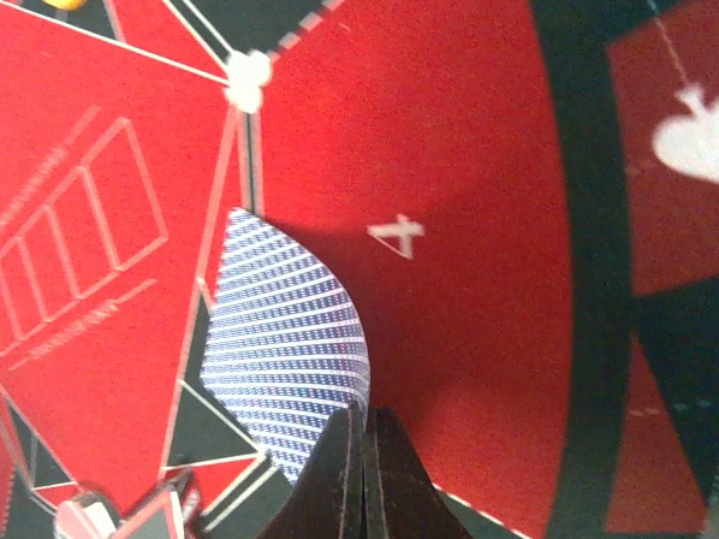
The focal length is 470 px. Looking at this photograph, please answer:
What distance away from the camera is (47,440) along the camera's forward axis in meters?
0.238

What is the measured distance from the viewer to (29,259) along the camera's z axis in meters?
0.219

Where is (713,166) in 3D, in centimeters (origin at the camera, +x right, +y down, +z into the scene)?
(5.6, -1.6, 7.5)

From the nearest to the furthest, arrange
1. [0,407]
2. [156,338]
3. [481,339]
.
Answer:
[481,339] < [156,338] < [0,407]

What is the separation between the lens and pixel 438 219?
0.334 feet

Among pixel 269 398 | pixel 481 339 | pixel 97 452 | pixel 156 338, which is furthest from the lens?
pixel 97 452

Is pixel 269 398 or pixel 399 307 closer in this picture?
pixel 399 307

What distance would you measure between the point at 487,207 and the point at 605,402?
4.3cm

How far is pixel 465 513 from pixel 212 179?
0.112m

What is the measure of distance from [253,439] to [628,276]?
115mm

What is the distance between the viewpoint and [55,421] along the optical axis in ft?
0.750

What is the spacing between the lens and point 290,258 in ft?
0.411

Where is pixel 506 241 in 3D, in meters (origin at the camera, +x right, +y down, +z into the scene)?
(0.029, -0.006, 0.094)

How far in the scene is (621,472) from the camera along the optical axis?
8.9 cm

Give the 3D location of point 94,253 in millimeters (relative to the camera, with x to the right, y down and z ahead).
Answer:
(-106, -7, 185)

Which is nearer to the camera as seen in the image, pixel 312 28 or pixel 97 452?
pixel 312 28

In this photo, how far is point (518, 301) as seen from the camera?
0.095 metres

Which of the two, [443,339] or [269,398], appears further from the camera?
[269,398]

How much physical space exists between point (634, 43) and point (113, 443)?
0.223 m

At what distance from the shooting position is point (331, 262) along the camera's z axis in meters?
0.119

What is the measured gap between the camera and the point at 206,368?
0.504 feet

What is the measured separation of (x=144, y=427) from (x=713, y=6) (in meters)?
0.203
